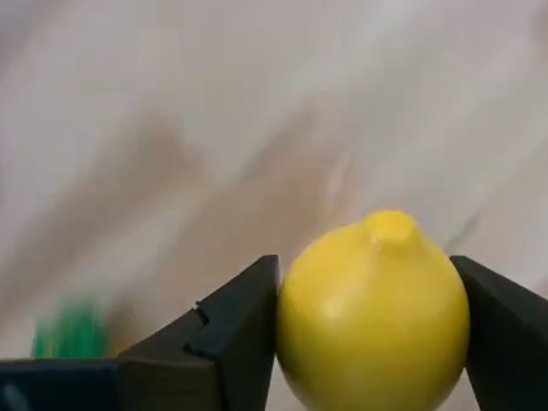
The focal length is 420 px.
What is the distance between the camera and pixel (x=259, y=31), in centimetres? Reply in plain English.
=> Roughly 20.0 centimeters from the viewpoint.
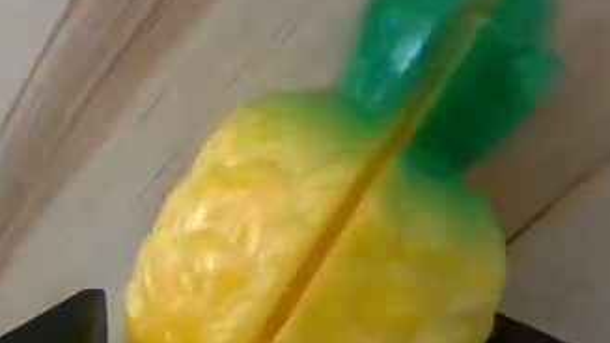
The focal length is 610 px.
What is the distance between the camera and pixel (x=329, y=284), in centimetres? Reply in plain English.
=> Roughly 7.7 centimeters from the viewpoint.
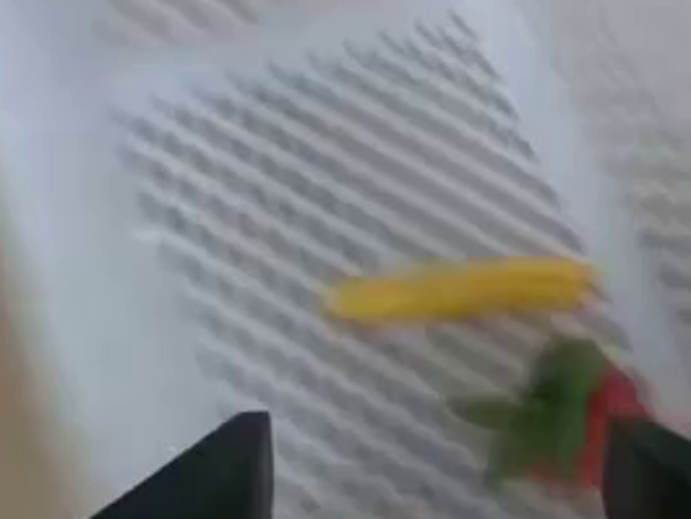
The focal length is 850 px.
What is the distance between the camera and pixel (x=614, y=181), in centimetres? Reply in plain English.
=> Roughly 26.9 centimeters from the viewpoint.
